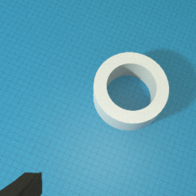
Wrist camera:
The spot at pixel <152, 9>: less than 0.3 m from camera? no
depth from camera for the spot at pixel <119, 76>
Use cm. It's about 49.1 cm away.
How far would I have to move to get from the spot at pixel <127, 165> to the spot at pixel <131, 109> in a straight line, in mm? About 89 mm.
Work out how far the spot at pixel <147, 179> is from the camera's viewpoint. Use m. The camera is 0.440 m from the spot at pixel <147, 179>.
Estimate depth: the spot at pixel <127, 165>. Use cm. Estimated at 44.6 cm.
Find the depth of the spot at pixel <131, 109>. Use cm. That's 47.4 cm.
